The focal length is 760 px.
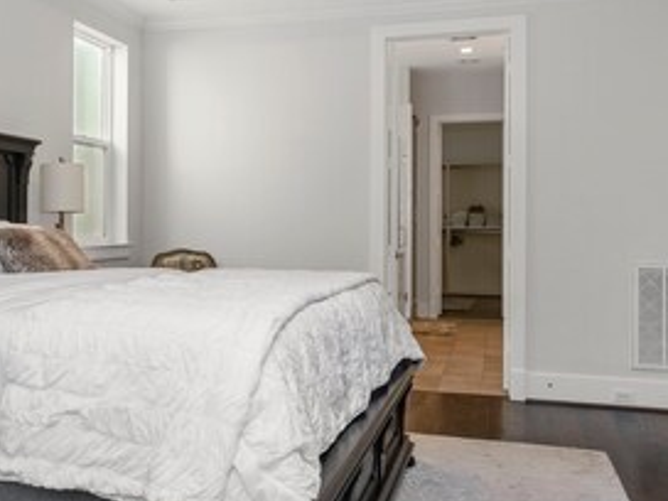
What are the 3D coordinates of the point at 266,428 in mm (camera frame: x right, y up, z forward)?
(-159, -404, 1738)

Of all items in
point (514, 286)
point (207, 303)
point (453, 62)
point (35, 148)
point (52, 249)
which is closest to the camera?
point (207, 303)

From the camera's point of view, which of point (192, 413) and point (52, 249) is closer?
point (192, 413)

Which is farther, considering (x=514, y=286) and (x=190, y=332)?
(x=514, y=286)

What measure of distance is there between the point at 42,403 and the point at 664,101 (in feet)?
14.0

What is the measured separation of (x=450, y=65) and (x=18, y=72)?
16.9 feet

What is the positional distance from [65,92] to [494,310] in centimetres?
660

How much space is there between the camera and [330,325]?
231 cm

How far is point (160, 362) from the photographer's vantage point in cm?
181

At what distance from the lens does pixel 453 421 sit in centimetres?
448

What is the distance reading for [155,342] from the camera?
184cm

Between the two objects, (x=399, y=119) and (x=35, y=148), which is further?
(x=399, y=119)

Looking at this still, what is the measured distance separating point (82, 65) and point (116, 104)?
0.38 meters

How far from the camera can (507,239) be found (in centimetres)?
518

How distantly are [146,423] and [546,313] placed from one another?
3.74 meters

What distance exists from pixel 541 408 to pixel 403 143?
2321mm

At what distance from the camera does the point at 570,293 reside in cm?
504

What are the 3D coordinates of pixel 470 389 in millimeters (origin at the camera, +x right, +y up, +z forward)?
(910, -943, 5347)

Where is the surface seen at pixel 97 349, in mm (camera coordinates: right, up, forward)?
(-590, -246, 1846)

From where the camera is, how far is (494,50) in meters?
7.42

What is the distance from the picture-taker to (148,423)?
1794 millimetres

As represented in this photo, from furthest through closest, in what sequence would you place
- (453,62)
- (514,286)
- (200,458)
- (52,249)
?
(453,62)
(514,286)
(52,249)
(200,458)

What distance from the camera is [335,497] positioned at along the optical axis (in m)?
1.99
